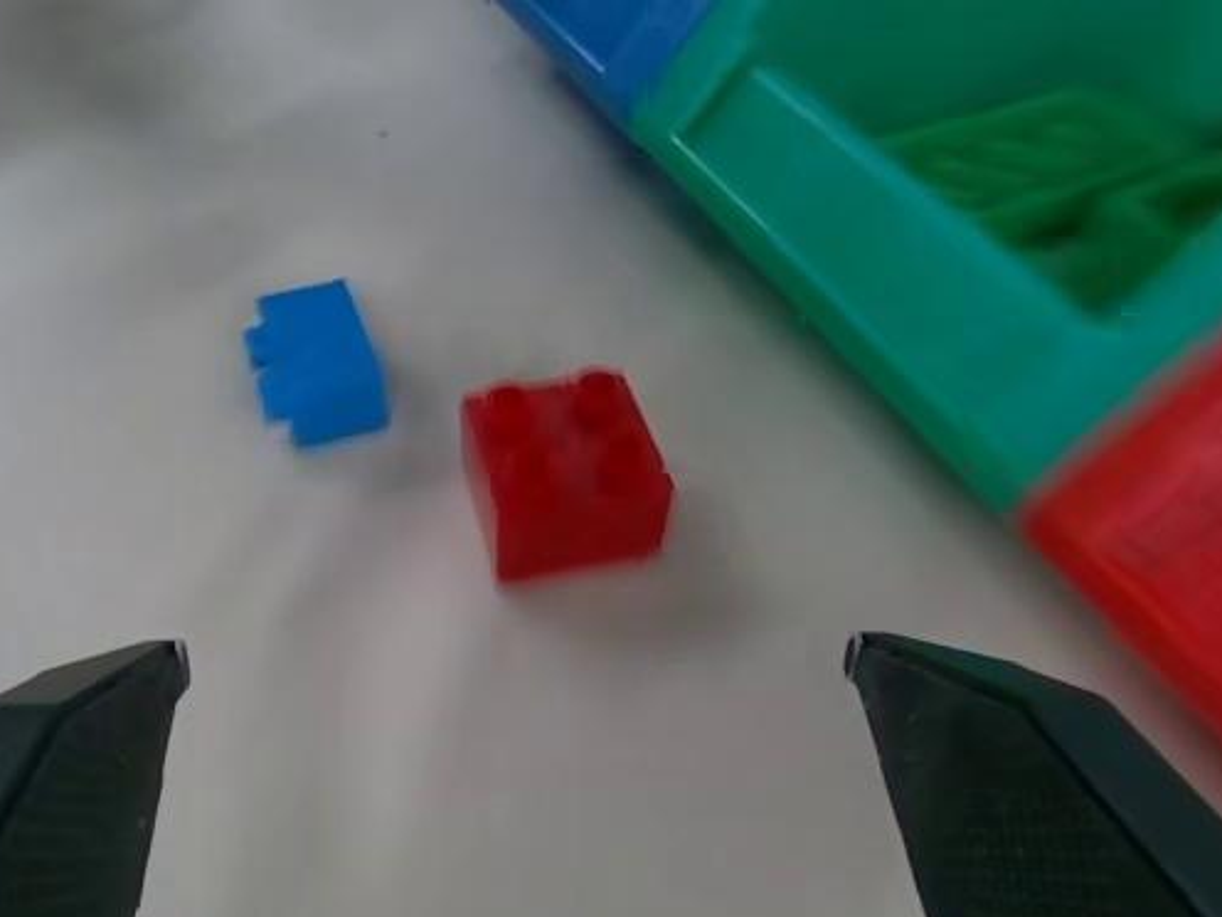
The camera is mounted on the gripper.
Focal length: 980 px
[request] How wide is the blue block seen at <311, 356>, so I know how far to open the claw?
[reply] 2.4cm.
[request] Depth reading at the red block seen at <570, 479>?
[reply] 16.6cm.
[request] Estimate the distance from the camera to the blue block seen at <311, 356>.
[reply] 19.5cm.
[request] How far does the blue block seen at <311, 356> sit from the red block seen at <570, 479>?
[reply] 6.4cm.
